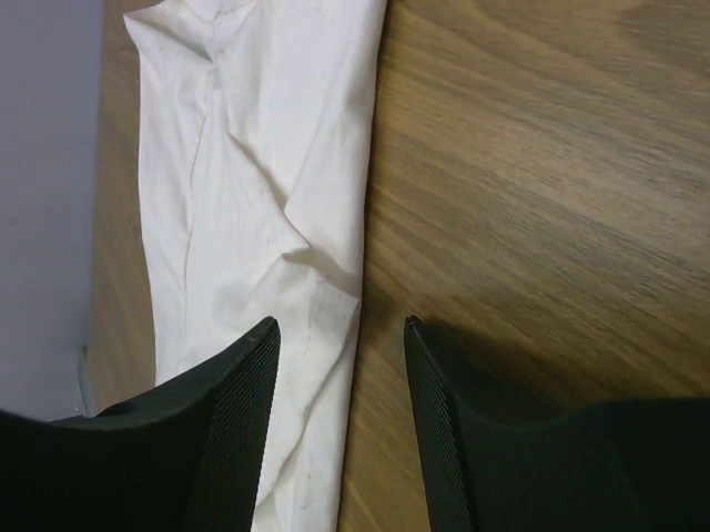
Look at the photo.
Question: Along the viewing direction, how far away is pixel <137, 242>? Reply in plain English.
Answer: That's 0.438 m.

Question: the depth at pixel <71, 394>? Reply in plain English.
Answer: Approximately 0.825 m.

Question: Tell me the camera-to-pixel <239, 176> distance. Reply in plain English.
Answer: Approximately 0.221 m.

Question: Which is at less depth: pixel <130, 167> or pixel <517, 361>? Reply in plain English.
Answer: Pixel <517, 361>, by the look of it.

